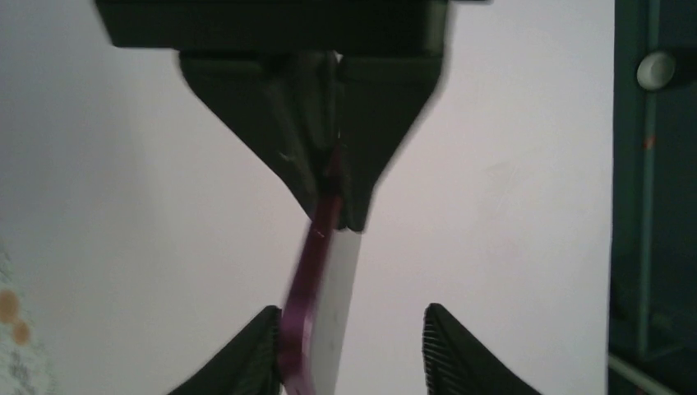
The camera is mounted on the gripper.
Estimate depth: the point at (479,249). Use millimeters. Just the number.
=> 603
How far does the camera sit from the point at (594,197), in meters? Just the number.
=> 0.638
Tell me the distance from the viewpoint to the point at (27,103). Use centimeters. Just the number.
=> 42.2
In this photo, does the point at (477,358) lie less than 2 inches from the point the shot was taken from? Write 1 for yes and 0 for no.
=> 0
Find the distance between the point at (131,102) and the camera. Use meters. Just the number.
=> 0.445
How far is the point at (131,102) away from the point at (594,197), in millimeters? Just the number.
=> 760
